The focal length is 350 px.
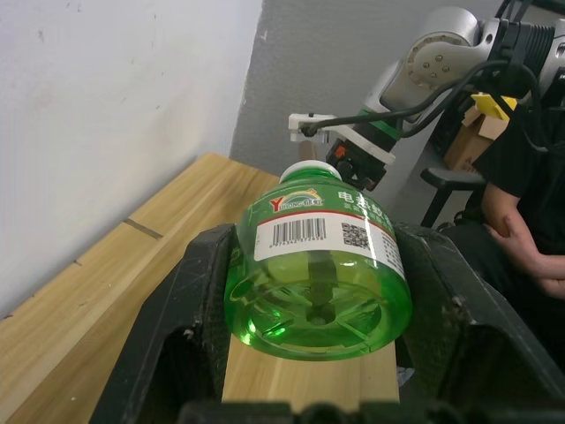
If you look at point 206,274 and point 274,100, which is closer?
point 206,274

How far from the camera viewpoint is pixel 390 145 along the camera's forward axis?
32.5 cm

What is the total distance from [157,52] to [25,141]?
0.169 m

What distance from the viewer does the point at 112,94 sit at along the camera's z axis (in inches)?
11.50

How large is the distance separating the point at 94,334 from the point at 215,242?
8.32 inches

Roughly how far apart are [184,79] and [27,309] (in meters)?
0.293

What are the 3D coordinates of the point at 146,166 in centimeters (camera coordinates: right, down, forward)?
(-15.2, -4.7, 39.1)

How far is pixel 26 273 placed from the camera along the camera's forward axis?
257mm

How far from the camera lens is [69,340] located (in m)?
0.230

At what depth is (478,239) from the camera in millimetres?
873

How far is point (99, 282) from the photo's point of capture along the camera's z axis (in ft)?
0.911

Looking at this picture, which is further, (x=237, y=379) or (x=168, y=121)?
(x=168, y=121)

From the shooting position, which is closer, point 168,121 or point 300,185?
point 300,185

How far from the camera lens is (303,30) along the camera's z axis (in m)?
0.616

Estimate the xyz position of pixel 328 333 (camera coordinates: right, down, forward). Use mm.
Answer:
(11, 29, 82)

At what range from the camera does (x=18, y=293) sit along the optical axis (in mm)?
255

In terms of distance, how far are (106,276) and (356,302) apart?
0.270 meters

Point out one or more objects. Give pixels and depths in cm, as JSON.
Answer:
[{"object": "new bottle", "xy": [320, 277], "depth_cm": 6.6}]
